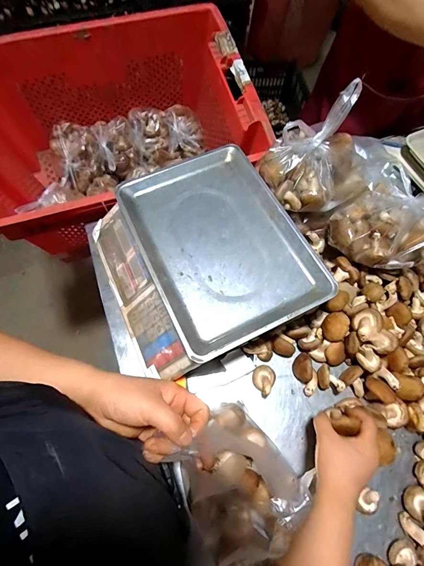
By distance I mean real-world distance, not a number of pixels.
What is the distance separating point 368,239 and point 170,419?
0.437 metres

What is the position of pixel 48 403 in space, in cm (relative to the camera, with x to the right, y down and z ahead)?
(-12.8, 9.5, 23.6)

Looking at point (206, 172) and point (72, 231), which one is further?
point (72, 231)

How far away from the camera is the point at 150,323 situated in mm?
483

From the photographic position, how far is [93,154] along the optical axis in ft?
2.763

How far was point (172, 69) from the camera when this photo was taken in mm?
847

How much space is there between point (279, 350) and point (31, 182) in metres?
0.811

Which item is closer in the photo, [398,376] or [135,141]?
[398,376]

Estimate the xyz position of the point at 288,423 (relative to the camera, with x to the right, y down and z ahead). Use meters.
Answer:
(0.122, 0.225, 0.482)

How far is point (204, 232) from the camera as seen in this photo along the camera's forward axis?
510mm

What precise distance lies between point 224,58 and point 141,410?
0.769 metres

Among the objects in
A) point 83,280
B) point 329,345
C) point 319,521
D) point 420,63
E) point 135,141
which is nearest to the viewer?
point 319,521

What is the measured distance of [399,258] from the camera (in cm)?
50.8

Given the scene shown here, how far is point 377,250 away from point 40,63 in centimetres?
82.7

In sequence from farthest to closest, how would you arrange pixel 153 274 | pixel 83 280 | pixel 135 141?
1. pixel 83 280
2. pixel 135 141
3. pixel 153 274

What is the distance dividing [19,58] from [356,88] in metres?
0.705

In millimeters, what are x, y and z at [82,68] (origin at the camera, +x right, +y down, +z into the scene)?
(-324, -536, 753)

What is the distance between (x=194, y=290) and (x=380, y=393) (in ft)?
1.084

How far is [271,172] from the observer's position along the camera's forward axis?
516mm

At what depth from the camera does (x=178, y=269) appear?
0.479m

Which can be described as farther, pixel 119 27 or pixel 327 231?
pixel 119 27

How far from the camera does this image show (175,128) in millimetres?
892

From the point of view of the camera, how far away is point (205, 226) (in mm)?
516
